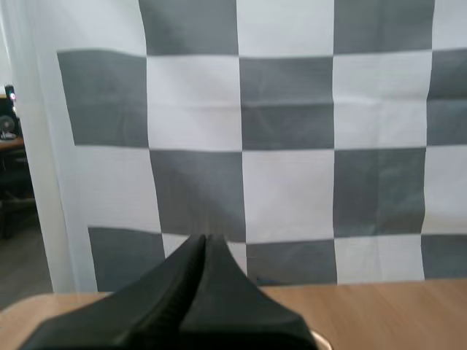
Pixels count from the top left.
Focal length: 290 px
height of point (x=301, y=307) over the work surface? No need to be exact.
It's 0 inches up.

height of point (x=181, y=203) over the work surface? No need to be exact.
Its height is 6 inches.

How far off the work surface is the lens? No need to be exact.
It's 12 inches up.

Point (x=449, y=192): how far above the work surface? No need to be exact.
Its height is 6 inches.

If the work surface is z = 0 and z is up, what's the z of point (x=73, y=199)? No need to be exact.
It's 6 inches up.

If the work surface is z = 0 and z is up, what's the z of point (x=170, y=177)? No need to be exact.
Its height is 7 inches.

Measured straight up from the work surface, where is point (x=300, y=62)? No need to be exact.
Its height is 15 inches.

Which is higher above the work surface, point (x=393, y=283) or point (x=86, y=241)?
It's point (x=86, y=241).

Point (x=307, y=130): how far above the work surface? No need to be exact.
Its height is 10 inches.

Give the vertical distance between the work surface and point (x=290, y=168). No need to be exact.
Its height is 8 inches.

